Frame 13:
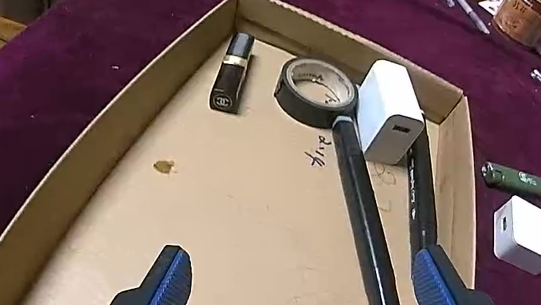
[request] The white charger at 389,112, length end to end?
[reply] 2.8 inches
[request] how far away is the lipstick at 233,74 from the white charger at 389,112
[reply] 4.1 inches
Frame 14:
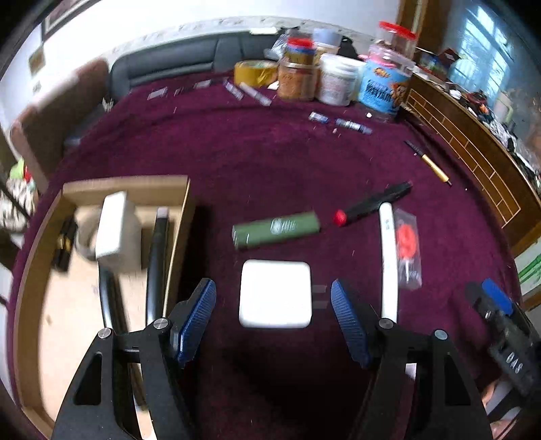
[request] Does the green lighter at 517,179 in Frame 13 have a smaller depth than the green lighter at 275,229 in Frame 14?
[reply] no
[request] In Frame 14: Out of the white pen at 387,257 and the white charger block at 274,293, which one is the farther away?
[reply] the white pen
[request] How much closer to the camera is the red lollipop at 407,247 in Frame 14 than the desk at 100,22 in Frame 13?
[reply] 3.5 inches
